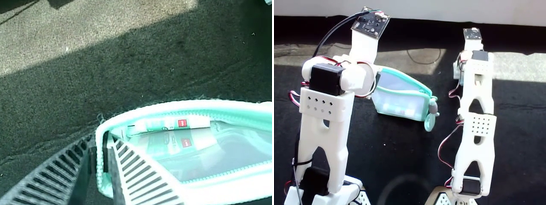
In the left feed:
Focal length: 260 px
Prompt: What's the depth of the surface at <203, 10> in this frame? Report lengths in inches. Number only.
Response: 10.6

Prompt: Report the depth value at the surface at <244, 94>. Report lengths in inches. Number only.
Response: 11.0

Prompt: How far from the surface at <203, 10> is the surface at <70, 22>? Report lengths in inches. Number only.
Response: 5.3

